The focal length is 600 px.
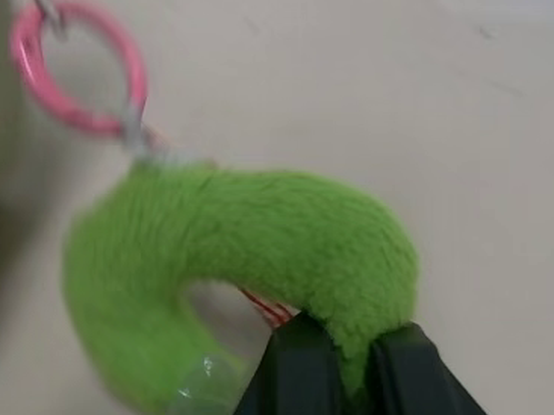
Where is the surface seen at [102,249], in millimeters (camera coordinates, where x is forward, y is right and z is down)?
(101, -29, 7)

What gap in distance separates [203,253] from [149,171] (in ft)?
0.073

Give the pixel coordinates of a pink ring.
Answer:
(79, 67)

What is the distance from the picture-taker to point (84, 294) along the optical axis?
104mm

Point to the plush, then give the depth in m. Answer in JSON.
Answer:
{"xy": [241, 267], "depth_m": 0.091}

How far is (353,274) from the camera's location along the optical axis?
8.4cm

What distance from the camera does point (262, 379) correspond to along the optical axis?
0.246 feet

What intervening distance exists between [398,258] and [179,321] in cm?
3.9

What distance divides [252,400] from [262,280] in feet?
0.073

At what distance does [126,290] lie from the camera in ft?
0.331

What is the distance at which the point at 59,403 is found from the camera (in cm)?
12.1

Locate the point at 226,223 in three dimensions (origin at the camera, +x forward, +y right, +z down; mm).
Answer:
(92, -8, 3)

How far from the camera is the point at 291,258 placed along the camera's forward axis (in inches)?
3.42

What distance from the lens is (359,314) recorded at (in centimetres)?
8.2

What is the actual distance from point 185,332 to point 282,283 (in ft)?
0.077

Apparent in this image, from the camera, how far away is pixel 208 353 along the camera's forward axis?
100mm
